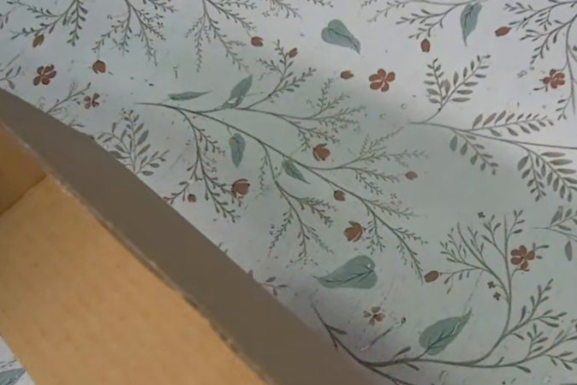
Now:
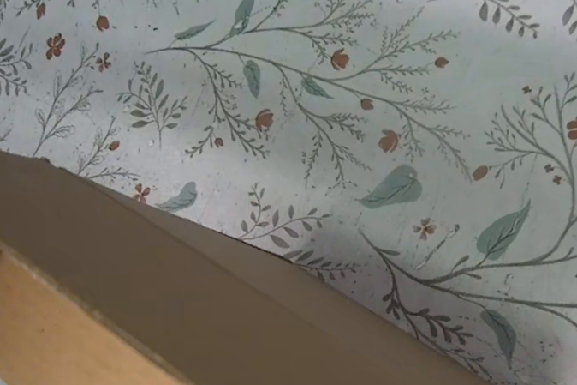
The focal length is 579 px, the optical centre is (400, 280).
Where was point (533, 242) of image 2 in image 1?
[470, 346]
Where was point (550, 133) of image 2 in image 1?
[495, 255]
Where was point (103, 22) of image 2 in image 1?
[99, 66]
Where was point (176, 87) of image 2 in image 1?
[160, 140]
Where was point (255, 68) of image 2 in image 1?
[241, 141]
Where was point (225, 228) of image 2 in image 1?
hidden
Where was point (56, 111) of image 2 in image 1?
hidden
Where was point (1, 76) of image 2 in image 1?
out of view
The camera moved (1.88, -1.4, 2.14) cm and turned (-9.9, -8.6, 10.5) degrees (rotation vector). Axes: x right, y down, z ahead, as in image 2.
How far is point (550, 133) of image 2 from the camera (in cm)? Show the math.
Match in image 1: (495, 255)
Lens distortion: small, but non-square pixels can throw off triangulation
Estimated depth: about 28.1 cm
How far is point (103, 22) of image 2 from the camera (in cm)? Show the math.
Match in image 1: (99, 66)
Lens distortion: small, but non-square pixels can throw off triangulation
Estimated depth: about 37.7 cm
